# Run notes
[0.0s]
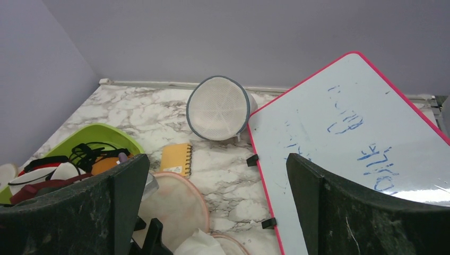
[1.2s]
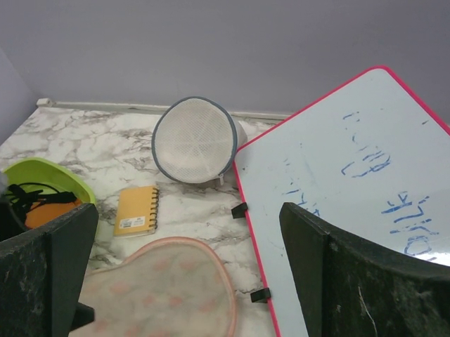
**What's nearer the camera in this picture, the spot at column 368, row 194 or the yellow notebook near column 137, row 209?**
the spot at column 368, row 194

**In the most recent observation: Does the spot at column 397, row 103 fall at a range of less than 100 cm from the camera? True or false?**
true

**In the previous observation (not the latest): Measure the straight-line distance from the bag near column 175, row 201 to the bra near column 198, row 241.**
11.4 cm

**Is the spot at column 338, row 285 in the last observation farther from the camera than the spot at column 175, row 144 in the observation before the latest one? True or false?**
false

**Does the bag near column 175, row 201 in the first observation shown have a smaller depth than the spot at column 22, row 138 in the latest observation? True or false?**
true

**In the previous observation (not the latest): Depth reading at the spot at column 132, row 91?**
86.0 cm

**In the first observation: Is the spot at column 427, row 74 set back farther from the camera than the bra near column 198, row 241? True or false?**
true

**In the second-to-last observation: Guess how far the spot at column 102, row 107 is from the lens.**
82.7 cm

